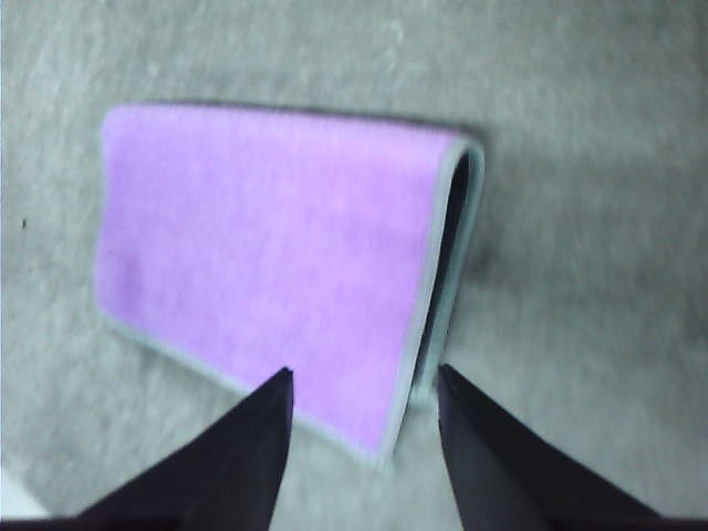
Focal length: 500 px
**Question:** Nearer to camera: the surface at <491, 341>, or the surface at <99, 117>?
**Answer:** The surface at <491, 341>

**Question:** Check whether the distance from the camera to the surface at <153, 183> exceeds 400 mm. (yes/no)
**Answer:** No

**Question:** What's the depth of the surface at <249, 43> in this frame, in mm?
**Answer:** Approx. 267 mm

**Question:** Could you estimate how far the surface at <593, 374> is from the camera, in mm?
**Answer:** Approx. 165 mm

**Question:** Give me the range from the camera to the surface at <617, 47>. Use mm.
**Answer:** Approx. 168 mm

